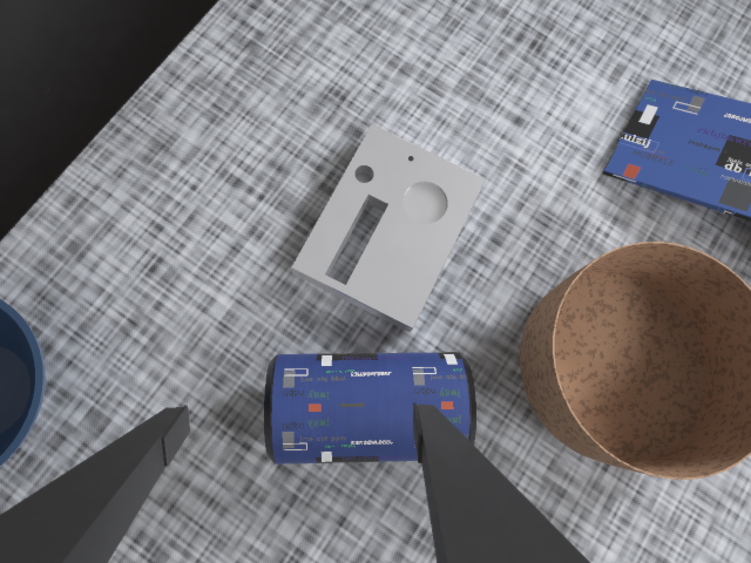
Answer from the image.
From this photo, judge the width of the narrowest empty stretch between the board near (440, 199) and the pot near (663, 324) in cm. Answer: Approximately 7 centimetres.
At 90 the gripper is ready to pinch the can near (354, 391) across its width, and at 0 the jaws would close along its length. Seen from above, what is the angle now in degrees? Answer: Approximately 0 deg.
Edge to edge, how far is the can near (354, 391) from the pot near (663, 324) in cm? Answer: Approximately 5 centimetres.
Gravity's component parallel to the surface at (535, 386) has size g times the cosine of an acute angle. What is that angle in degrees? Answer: Approximately 2 deg.
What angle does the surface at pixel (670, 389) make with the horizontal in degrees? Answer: Approximately 0 deg.
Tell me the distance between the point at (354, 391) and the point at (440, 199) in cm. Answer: Approximately 16 centimetres.
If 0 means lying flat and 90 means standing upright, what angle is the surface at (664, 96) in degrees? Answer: Approximately 20 deg.
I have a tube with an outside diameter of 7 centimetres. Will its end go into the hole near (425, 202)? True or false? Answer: False.
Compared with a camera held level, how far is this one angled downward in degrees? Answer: Approximately 76 deg.
